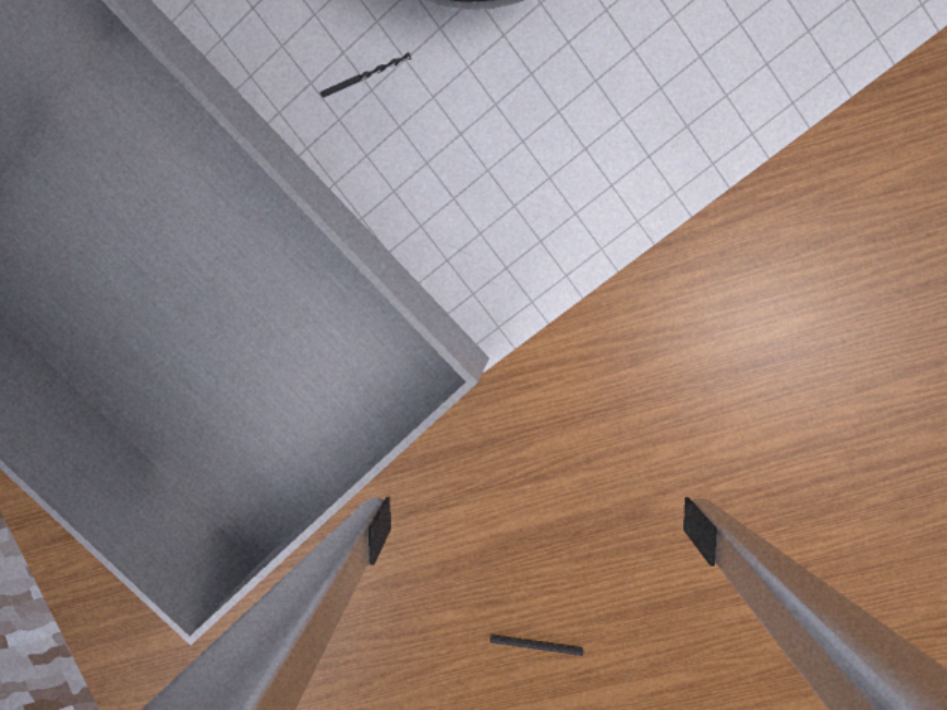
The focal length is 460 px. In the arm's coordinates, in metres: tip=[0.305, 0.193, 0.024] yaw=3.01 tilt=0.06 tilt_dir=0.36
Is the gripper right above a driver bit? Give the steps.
Driver bit: at (537, 644)
Going straight down, the gripper lands at: (533, 409)
Error right in the image ≈ 0.003 m
Error up in the image ≈ -0.144 m
Image right, in the arm's axes = (cos(yaw), sin(yaw)) = (cos(3.01), sin(3.01)) = (-0.991, 0.131)
Image up, in the arm's axes = (-sin(yaw), cos(yaw)) = (-0.131, -0.991)
Move = error right * image right + error up * image up = 0.003 * (-0.991, 0.131) + (-0.144) * (-0.131, -0.991) = (0.016, 0.143) m
New position = tip + move = (0.305, 0.193) + (0.016, 0.143) = (0.321, 0.336) m
Distance to move = sqrt(0.016^2 + 0.143^2) = 0.144 m
Lined up (within 0.02 m)? 0.144 >= 0.02, so no
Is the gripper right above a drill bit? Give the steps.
Drill bit: at (363, 77)
Going straight down, the gripper lands at: (533, 409)
Error right in the image ≈ -0.087 m
Error up in the image ≈ 0.171 m
Image right, in the arm's axes = (cos(yaw), sin(yaw)) = (cos(3.01), sin(3.01)) = (-0.991, 0.131)
Image up, in the arm's axes = (-sin(yaw), cos(yaw)) = (-0.131, -0.991)
Move = error right * image right + error up * image up = -0.087 * (-0.991, 0.131) + 0.171 * (-0.131, -0.991) = (0.064, -0.181) m
New position = tip + move = (0.305, 0.193) + (0.064, -0.181) = (0.369, 0.012) m
Distance to move = sqrt(0.064^2 + (-0.181)^2) = 0.192 m
Lined up (within 0.02 m)? 0.192 >= 0.02, so no
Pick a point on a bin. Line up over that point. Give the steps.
Bin: at (138, 292)
Going straight down, the gripper lands at: (533, 409)
Error right in the image ≈ -0.219 m
Error up in the image ≈ 0.064 m
Image right, in the arm's axes = (cos(yaw), sin(yaw)) = (cos(3.01), sin(3.01)) = (-0.991, 0.131)
Image up, in the arm's axes = (-sin(yaw), cos(yaw)) = (-0.131, -0.991)
Move = error right * image right + error up * image up = -0.219 * (-0.991, 0.131) + 0.064 * (-0.131, -0.991) = (0.209, -0.092) m
New position = tip + move = (0.305, 0.193) + (0.209, -0.092) = (0.514, 0.101) m
Distance to move = sqrt(0.209^2 + (-0.092)^2) = 0.228 m
Lined up to begin with (within 0.02 m)? 0.228 >= 0.02, so no
